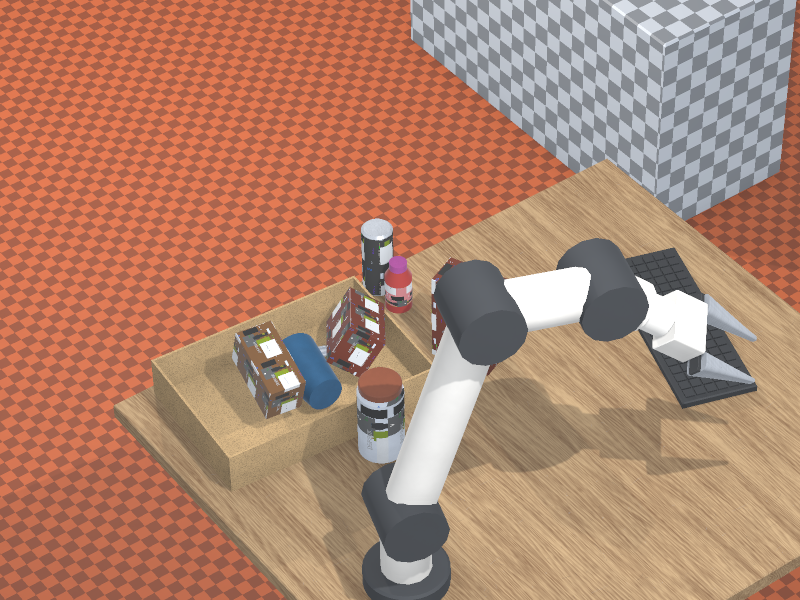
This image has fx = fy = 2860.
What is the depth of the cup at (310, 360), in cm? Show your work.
True size ≈ 12.7 cm
Edge pixels: (301, 333), (327, 406)
Apparent size = √((327 - 301)² + (406 - 333)²) = 77 px
Depth = focal length × true size / apparent size = 2860 × 12.7 / 77 = 471.7 cm
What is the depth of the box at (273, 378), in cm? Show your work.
True size ≈ 14.5 cm
Edge pixels: (246, 329), (290, 409)
Apparent size = √((290 - 246)² + (409 - 329)²) = 91 px
Depth = focal length × true size / apparent size = 2860 × 14.5 / 91 = 455.7 cm
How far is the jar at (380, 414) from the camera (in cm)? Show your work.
True size ≈ 7.3 cm
Edge pixels: (357, 415), (404, 414)
Apparent size = √((404 - 357)² + (415 - 414)²) = 47 px
Depth = focal length × true size / apparent size = 2860 × 7.3 / 47 = 444.2 cm
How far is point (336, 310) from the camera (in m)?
4.678
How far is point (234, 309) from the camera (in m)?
5.754
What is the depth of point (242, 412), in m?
4.610
